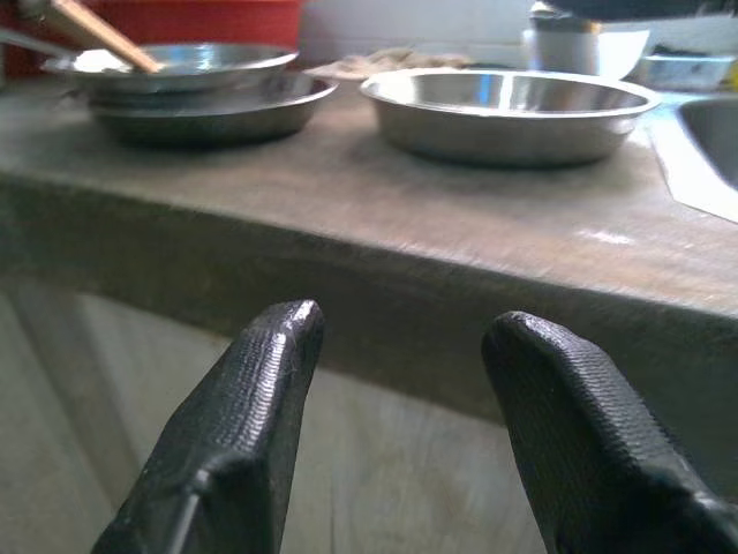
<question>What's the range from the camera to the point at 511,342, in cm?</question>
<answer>9 cm</answer>
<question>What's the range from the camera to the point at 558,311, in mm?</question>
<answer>164 mm</answer>
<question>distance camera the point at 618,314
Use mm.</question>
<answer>157 mm</answer>
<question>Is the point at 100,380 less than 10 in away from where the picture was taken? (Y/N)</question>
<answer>N</answer>
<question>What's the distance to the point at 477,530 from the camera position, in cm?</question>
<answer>28 cm</answer>
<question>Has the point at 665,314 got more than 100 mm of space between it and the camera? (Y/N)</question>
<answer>Y</answer>
